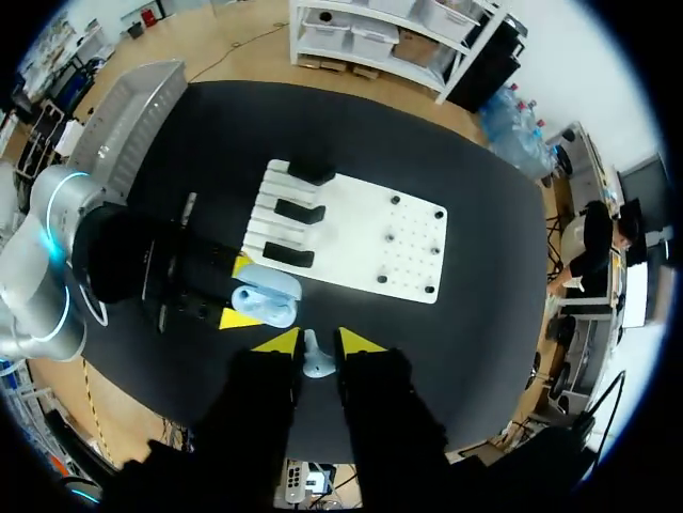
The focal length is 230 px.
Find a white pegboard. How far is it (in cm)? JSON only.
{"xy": [370, 237], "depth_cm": 31.8}
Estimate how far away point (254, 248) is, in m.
0.299
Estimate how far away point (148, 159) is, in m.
0.304
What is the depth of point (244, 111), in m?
0.336
